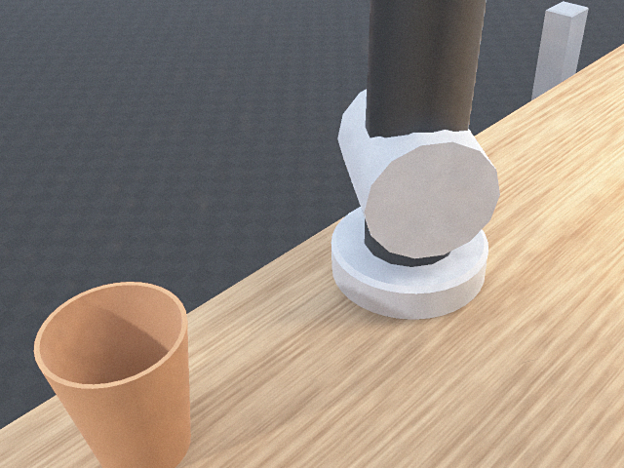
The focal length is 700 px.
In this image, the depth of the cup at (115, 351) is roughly 46 centimetres.
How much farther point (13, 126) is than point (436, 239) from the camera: 211 centimetres.
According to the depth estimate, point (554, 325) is 54 centimetres from the camera.
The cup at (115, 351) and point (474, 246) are 29 centimetres apart.
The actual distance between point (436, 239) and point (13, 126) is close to 246 centimetres.
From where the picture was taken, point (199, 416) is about 49 centimetres away.
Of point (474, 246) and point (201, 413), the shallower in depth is point (201, 413).
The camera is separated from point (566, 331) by 54 centimetres.
